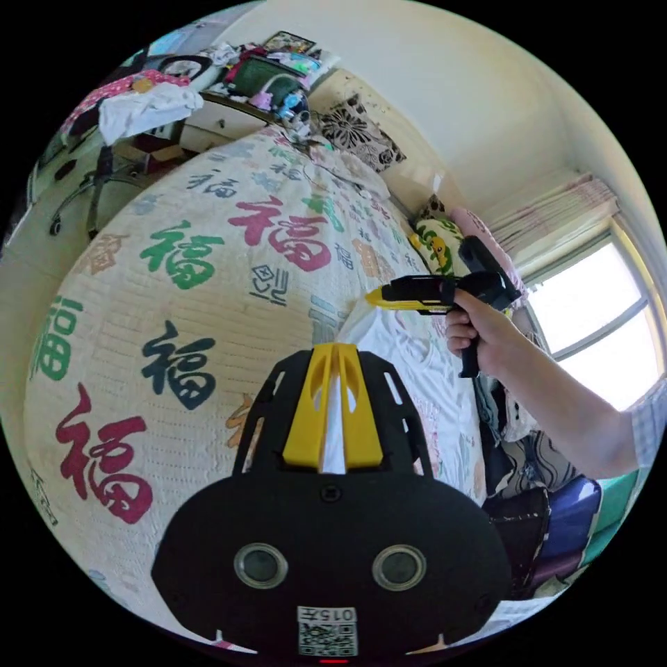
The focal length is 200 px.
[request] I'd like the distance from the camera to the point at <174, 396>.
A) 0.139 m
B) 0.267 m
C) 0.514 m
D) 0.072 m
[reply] A) 0.139 m
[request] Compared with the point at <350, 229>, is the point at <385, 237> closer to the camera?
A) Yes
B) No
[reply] B) No
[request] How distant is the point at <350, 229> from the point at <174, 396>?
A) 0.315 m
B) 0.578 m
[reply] B) 0.578 m
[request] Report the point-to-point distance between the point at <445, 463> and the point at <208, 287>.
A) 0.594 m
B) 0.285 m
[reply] A) 0.594 m
